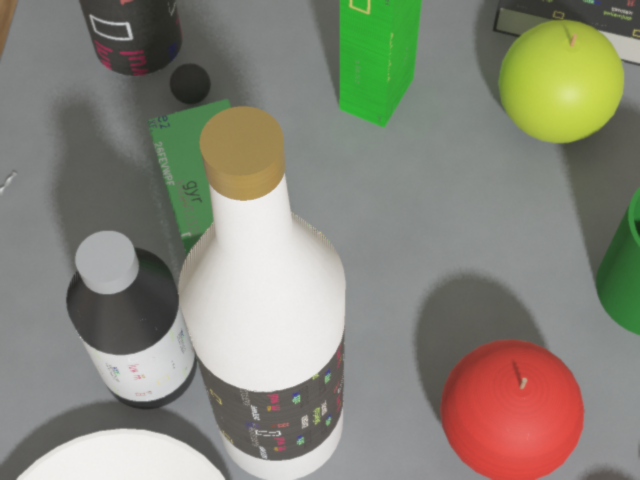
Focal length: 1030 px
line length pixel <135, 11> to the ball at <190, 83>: 0.062 m
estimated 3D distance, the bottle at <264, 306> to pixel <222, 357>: 0.040 m
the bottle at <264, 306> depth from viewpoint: 0.431 m
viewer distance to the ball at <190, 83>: 0.725 m
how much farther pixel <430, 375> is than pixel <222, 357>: 0.188 m
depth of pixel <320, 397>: 0.518 m
